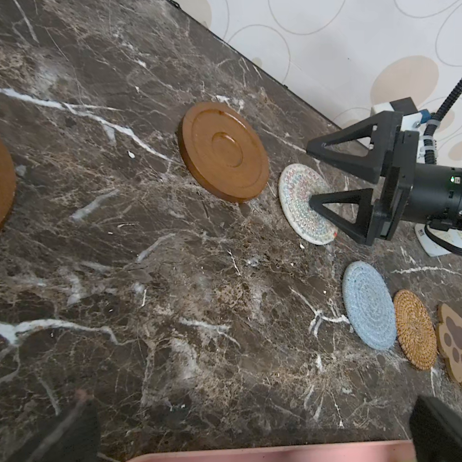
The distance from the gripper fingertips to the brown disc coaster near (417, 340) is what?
437 millimeters
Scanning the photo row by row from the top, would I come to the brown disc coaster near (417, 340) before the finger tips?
yes
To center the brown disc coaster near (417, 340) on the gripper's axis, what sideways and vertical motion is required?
right 236 millimeters, then down 239 millimeters
